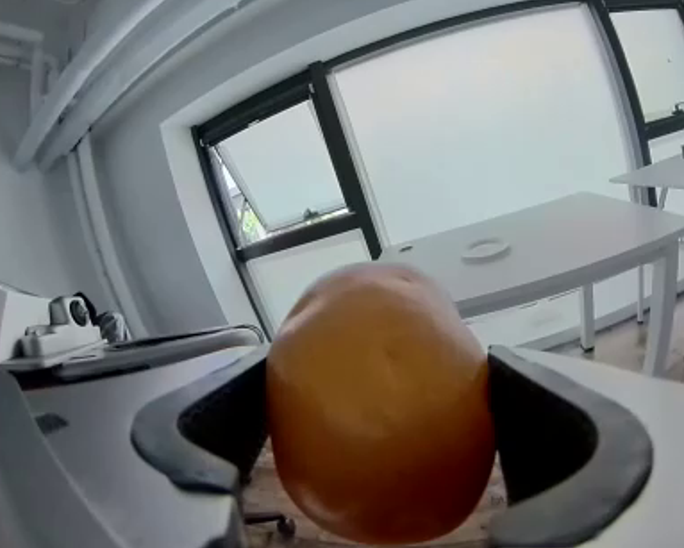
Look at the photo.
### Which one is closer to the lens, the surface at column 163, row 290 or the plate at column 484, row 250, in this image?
plate at column 484, row 250

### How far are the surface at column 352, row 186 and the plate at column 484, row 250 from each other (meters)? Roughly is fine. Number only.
0.8

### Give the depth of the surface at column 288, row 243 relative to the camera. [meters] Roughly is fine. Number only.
1.6

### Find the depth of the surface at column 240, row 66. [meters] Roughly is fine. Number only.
1.0

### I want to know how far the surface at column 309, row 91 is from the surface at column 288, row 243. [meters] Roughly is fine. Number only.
0.9

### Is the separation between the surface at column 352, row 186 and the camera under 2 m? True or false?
true

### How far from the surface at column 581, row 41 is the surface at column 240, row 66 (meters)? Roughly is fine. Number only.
1.8

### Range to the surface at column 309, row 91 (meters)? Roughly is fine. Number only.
1.2

